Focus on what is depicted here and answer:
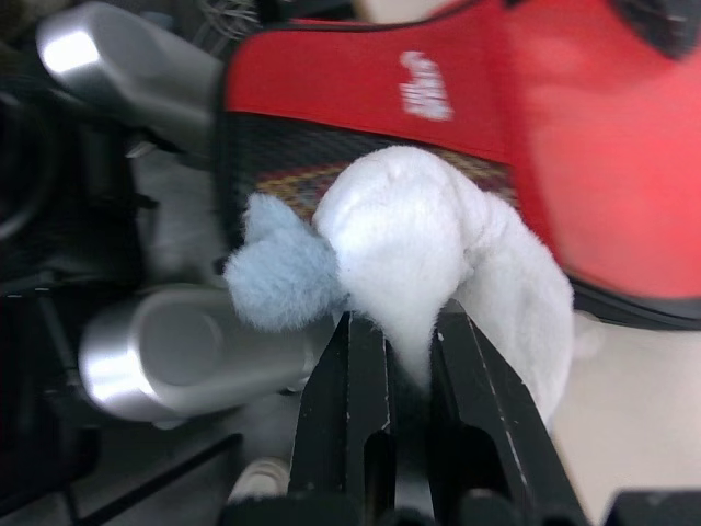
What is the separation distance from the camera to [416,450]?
75 mm

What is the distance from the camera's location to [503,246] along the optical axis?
9.9cm

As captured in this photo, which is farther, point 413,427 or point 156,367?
point 156,367

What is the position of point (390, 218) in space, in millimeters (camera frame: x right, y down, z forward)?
(8, -8, 76)

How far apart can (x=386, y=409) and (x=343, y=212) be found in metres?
0.036

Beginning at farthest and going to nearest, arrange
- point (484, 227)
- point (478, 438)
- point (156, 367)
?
point (156, 367), point (484, 227), point (478, 438)

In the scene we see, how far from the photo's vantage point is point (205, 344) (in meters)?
0.322

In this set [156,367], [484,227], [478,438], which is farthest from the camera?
[156,367]

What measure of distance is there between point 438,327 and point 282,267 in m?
0.029

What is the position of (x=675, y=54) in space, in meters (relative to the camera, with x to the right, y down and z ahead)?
(0.148, -0.094, 0.192)

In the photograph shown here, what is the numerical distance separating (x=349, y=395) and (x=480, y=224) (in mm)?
52

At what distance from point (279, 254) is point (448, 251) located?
30 mm

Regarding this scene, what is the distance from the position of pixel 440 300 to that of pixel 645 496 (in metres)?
0.039

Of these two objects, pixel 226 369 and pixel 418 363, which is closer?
pixel 418 363

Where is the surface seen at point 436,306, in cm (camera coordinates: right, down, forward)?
(1.6, 0.8, 7.7)

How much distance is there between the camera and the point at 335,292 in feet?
0.249

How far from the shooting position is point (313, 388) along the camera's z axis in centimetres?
6.7

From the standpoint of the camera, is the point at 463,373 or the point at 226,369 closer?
the point at 463,373

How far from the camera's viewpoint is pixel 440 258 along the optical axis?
0.253 feet

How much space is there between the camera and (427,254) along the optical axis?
76mm

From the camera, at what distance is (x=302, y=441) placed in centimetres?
6.1

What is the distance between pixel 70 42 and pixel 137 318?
0.665ft

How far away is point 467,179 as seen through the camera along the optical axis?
10.0 cm
